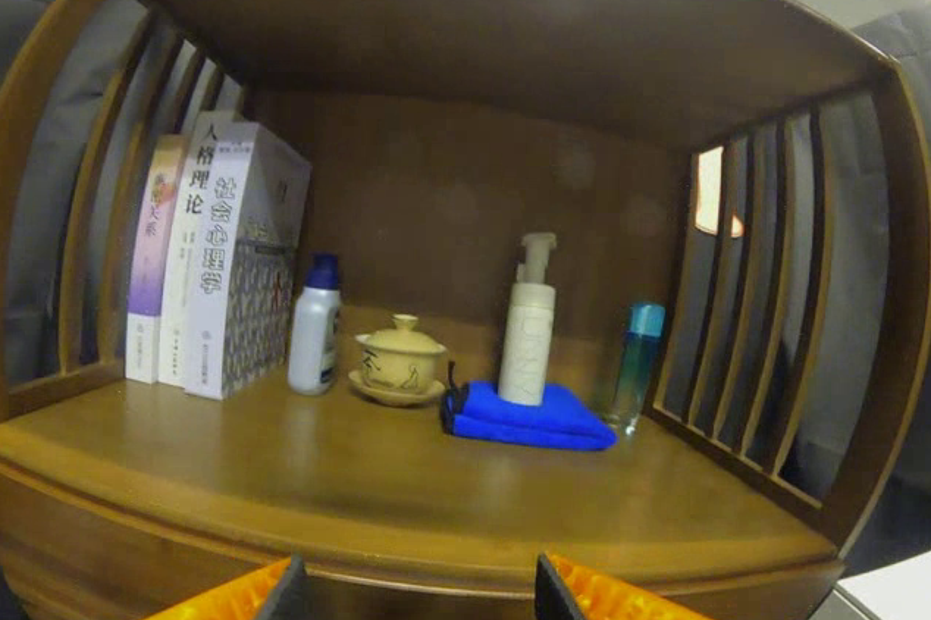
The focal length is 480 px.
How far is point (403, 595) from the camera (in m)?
0.18
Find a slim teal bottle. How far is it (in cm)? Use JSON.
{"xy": [638, 359], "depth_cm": 42.7}
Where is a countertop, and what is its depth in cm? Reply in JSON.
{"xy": [381, 489], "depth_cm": 25.4}
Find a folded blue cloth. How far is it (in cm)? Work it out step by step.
Location: (529, 419)
Opposite edges: (442, 407), (600, 419)
Size in the image = sqrt((600 - 442)^2 + (419 - 407)^2) = 158 px
True size ≈ 13.0 cm
Distance from the camera = focal length * true size / size in the image = 480 * 13.0 / 158 = 39.5 cm
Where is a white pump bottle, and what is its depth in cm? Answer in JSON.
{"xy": [529, 325], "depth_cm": 42.7}
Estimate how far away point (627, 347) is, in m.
0.43
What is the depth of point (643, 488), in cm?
28.9
